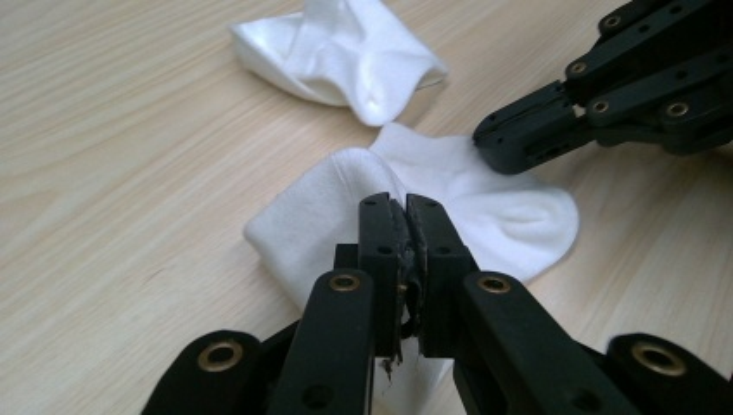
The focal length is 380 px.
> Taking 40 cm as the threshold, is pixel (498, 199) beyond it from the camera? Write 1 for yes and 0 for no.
0
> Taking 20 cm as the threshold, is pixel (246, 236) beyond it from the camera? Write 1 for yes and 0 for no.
0
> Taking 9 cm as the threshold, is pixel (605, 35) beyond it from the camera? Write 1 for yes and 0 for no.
1
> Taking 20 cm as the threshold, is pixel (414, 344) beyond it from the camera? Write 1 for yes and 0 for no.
0
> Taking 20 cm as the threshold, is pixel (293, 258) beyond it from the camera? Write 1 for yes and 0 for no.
0
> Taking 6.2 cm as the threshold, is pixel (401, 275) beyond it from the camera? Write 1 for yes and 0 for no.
1
